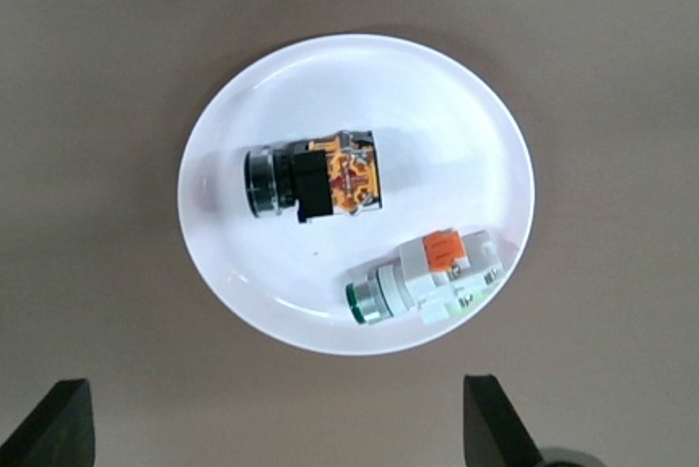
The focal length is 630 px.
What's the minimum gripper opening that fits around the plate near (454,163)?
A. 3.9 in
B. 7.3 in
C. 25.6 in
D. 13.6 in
B.
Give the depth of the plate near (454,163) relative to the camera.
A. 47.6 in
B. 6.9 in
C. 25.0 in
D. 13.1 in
D.
